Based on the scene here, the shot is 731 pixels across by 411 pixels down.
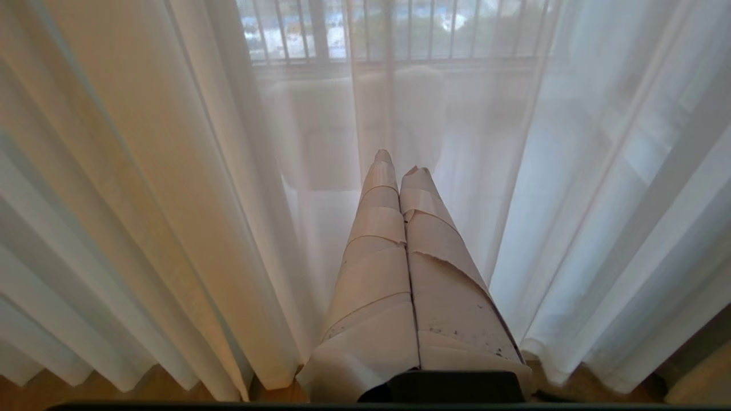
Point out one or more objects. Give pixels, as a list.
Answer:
- sheers (599,172)

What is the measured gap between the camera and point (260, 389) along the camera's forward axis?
1.092 metres

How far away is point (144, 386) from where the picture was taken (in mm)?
1075

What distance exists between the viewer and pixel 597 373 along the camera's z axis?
3.511 ft

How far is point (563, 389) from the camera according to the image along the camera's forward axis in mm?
1064
